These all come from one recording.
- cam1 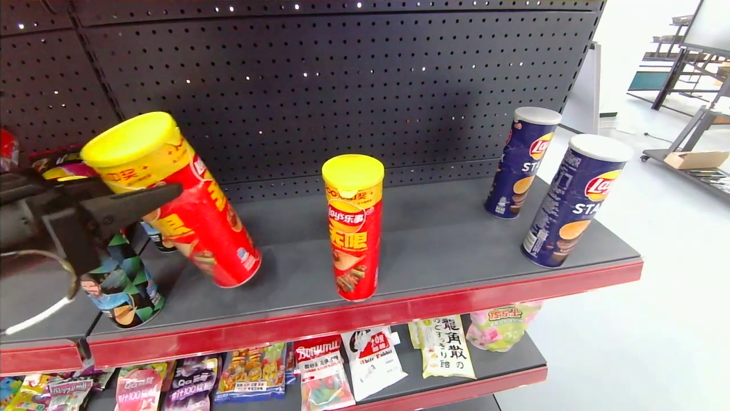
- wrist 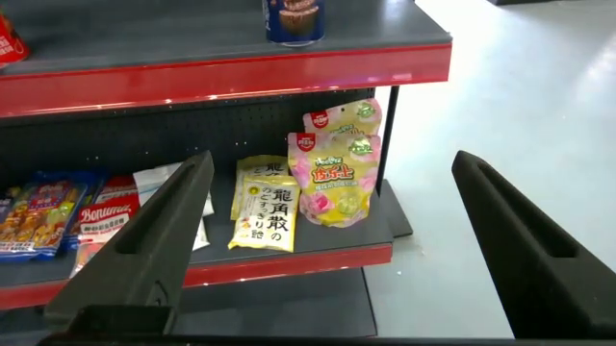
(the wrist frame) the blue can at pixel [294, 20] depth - 31.6cm
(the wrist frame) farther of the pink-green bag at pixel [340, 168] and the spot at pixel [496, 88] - the spot at pixel [496, 88]
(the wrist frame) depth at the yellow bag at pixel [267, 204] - 69.5cm
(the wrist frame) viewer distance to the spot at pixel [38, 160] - 76.3cm
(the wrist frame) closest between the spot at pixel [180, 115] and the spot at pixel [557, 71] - the spot at pixel [180, 115]
